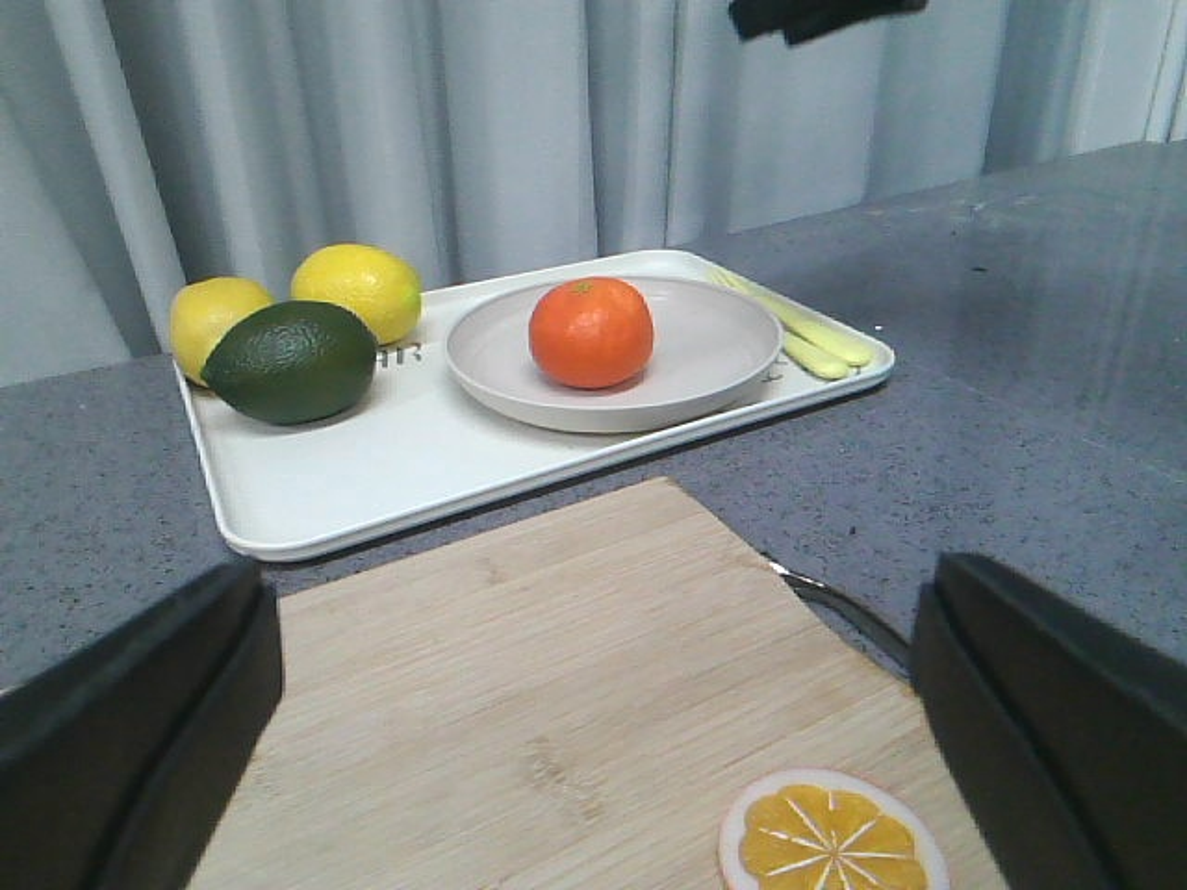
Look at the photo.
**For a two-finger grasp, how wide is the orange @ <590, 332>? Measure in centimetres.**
6.8

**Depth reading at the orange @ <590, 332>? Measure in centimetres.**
48.2

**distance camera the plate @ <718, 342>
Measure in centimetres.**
57.3

